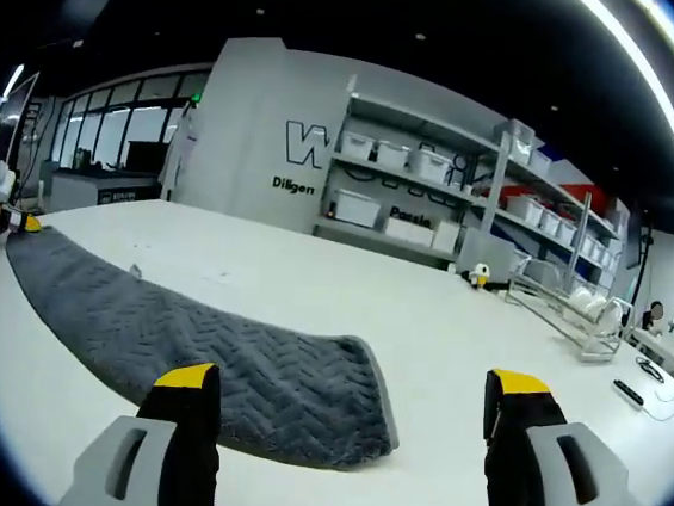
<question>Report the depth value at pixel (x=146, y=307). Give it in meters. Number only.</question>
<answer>0.23</answer>
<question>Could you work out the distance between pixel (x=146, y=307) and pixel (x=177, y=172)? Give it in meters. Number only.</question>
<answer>2.58</answer>
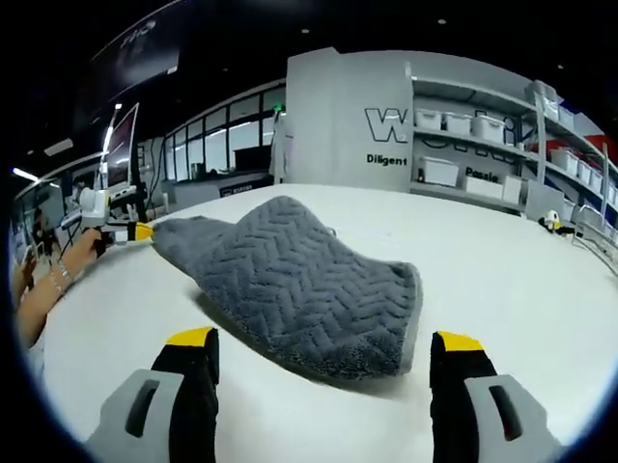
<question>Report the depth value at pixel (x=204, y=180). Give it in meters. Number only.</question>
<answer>2.08</answer>
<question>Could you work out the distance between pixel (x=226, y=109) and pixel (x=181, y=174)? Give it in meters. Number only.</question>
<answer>2.76</answer>
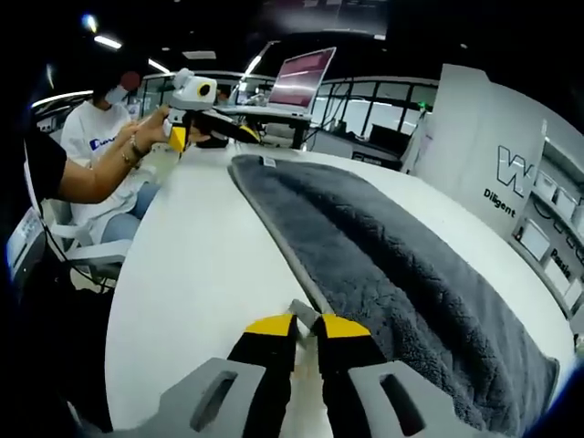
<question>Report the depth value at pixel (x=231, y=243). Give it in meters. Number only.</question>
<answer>0.17</answer>
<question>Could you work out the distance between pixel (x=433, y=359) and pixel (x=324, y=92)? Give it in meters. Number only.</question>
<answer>6.94</answer>
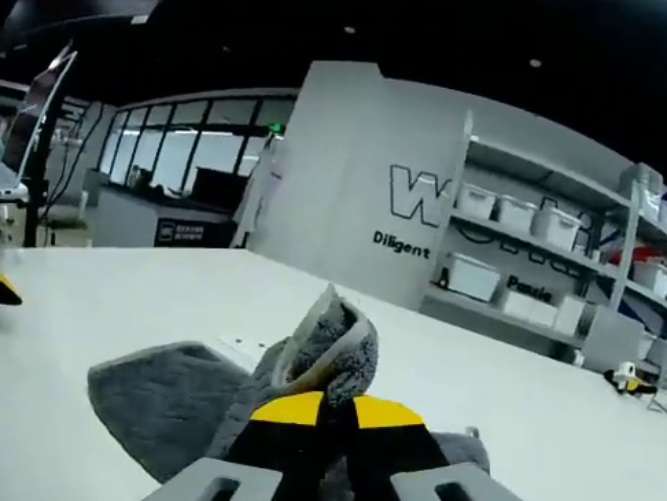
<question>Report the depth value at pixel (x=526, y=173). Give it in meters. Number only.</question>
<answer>1.95</answer>
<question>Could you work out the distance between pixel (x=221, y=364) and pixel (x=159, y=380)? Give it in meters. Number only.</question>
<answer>0.08</answer>
